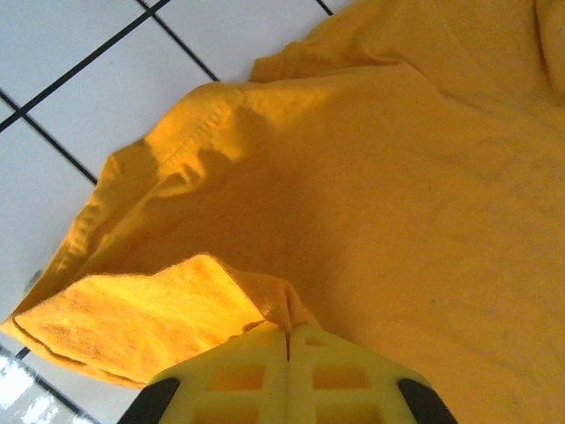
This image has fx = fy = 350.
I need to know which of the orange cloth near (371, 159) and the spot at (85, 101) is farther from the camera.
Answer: The orange cloth near (371, 159) sits farther back.
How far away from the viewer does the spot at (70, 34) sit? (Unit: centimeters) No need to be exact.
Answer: Somewhere near 21 centimeters.
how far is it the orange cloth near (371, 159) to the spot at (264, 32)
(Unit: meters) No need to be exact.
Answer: Estimated: 0.12 meters.
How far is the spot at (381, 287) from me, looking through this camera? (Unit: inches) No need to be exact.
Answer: That's 10 inches.
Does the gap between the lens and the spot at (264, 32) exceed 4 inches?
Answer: yes
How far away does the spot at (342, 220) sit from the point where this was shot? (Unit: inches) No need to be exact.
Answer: Roughly 9 inches from the viewpoint.
